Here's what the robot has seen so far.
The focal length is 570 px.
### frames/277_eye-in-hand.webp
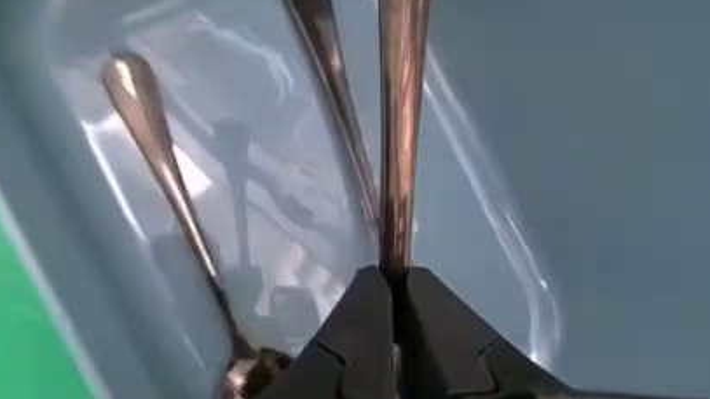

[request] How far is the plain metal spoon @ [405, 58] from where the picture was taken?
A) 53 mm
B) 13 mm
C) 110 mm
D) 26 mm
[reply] C
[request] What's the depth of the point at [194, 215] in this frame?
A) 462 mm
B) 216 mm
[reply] B
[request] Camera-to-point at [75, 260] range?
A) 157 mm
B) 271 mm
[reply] A
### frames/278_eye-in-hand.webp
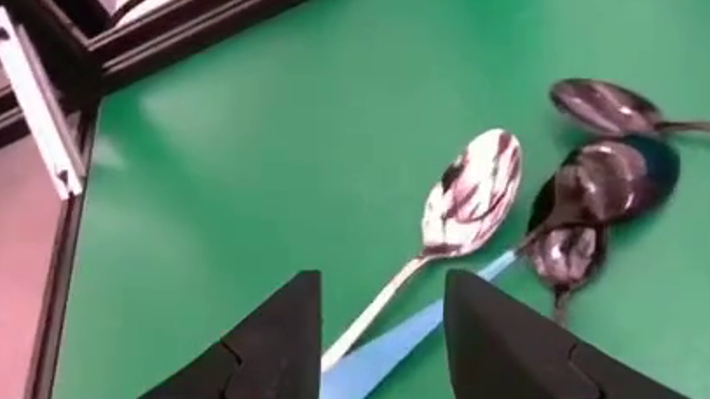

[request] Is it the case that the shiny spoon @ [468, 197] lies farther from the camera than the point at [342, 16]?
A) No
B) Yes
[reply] A
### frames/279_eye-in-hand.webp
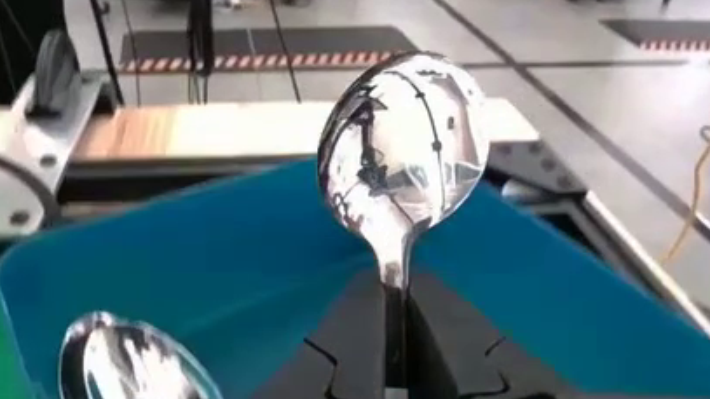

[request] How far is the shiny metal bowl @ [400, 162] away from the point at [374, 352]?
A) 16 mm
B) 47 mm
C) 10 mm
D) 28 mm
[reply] B
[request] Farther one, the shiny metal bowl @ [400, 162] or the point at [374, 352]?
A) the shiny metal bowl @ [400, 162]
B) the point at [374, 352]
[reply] A
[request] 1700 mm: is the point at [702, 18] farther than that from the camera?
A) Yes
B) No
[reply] A
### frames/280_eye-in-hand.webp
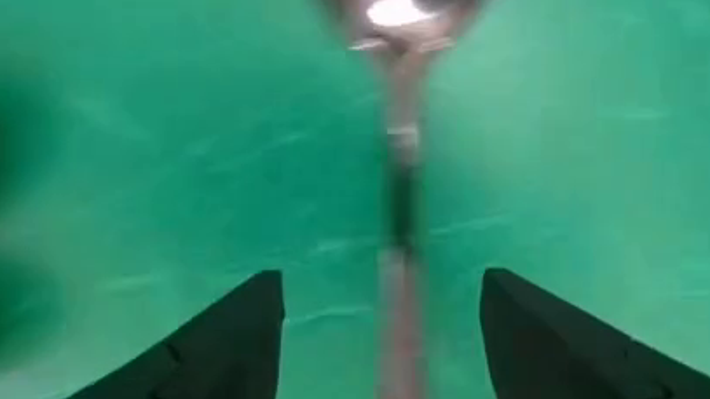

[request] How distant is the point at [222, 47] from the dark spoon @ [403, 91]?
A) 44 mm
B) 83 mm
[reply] A
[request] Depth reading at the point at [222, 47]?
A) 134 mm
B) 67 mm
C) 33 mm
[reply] A
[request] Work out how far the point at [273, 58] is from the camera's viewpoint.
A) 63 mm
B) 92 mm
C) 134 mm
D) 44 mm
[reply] C
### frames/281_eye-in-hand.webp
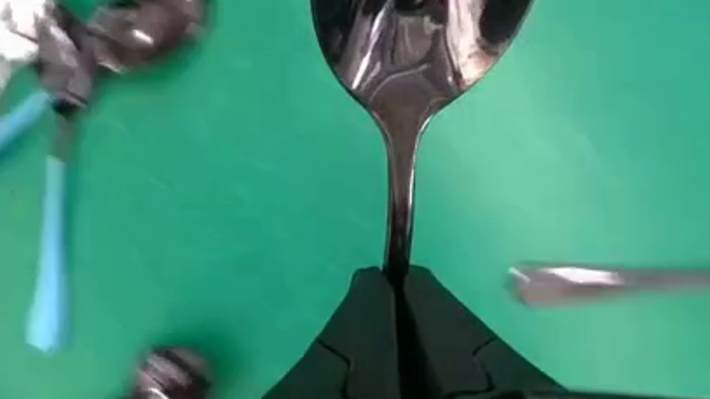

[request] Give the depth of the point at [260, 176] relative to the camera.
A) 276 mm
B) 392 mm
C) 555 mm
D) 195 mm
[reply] A
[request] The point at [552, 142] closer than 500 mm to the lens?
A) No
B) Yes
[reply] B
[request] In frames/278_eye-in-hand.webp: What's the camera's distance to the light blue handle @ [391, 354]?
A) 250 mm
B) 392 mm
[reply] A
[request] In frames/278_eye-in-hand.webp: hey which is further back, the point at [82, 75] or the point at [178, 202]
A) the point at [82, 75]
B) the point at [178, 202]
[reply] A
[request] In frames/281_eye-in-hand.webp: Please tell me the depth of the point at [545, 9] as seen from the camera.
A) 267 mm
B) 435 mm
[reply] A
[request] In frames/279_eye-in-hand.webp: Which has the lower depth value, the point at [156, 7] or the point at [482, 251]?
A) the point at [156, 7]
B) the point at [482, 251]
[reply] B
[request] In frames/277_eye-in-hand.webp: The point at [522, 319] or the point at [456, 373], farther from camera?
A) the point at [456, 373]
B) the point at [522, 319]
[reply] B
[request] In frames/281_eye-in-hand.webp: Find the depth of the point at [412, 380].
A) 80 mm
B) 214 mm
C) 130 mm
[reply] A
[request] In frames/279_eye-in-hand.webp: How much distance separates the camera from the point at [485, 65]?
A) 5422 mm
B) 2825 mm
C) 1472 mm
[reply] B
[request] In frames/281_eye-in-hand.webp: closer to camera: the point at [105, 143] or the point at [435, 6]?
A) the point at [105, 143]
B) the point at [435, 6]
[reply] B
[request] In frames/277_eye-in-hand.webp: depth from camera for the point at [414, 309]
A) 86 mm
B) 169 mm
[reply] A
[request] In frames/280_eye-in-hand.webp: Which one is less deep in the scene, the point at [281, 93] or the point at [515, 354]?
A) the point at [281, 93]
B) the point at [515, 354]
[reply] B
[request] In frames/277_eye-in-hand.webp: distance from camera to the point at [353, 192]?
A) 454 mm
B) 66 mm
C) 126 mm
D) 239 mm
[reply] D
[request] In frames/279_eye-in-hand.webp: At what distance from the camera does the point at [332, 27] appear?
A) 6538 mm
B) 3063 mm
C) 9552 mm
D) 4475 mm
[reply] B
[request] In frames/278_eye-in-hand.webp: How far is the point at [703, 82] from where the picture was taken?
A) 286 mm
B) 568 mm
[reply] A
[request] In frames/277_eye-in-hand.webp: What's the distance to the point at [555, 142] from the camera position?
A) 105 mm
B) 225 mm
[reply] B
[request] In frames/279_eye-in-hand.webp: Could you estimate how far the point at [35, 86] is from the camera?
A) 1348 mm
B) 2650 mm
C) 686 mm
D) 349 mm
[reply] D
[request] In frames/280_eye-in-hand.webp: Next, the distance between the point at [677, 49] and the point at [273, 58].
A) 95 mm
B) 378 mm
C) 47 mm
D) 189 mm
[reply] A
